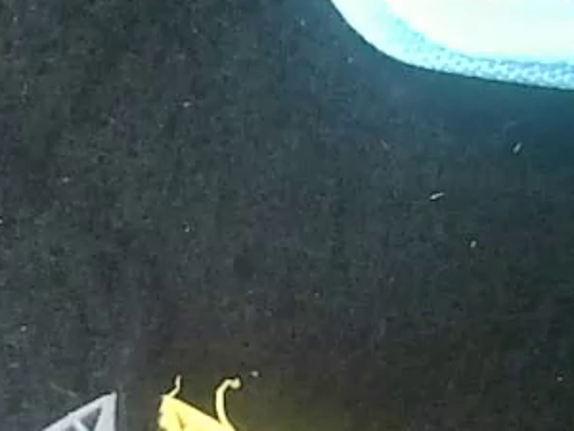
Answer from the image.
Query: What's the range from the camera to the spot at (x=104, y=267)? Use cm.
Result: About 16.9 cm from the camera.
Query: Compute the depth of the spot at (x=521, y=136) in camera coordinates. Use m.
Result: It's 0.168 m away.
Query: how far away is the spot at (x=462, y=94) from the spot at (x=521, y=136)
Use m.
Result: ~0.014 m
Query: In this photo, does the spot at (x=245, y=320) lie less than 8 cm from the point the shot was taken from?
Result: nope
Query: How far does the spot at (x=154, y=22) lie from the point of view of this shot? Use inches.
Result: Somewhere near 7.2 in.
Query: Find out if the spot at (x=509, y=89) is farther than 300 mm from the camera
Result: nope
